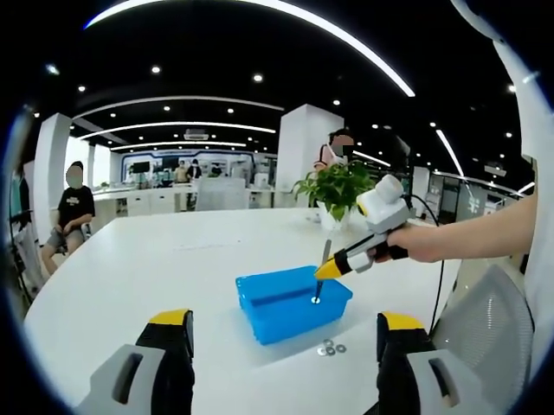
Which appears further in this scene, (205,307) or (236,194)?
(236,194)

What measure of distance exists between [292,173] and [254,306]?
122.69 inches

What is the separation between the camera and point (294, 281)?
35.2cm

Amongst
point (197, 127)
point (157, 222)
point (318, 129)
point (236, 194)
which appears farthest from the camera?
point (197, 127)

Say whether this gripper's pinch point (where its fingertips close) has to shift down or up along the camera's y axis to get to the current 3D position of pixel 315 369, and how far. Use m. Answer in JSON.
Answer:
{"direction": "down", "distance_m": 0.131}

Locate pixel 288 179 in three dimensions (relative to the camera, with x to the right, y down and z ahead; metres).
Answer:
(0.039, -0.852, 3.331)

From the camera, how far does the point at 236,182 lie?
1.738 meters

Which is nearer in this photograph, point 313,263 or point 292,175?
point 313,263

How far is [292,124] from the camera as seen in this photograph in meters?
3.178

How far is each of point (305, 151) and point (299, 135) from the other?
356 mm

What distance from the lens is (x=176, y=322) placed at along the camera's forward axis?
0.251 ft

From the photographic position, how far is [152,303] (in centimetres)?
25.5

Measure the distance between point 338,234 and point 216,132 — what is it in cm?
494.3

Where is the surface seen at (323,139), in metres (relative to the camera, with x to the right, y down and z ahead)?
(0.667, -1.558, 3.023)

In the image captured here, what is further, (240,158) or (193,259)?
(240,158)

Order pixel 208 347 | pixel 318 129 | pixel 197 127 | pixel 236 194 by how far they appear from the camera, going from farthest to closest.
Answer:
pixel 197 127
pixel 318 129
pixel 236 194
pixel 208 347

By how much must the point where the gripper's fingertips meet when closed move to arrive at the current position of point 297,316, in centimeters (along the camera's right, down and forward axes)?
(1.1, 6.6, 11.3)

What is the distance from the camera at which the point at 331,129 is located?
304.8 cm

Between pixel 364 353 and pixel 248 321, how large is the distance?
0.629 feet

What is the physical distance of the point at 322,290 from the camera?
0.345m

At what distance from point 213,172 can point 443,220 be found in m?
6.883

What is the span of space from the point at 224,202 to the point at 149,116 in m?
3.696

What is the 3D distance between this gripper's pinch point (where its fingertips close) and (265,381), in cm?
14.2

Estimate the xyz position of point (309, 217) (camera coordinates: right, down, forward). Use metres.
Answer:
(0.136, -0.046, 1.084)

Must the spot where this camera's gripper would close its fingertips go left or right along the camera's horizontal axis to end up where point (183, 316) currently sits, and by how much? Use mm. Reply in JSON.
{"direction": "left", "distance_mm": 64}

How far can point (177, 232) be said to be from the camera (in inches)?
25.48

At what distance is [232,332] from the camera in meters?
0.238
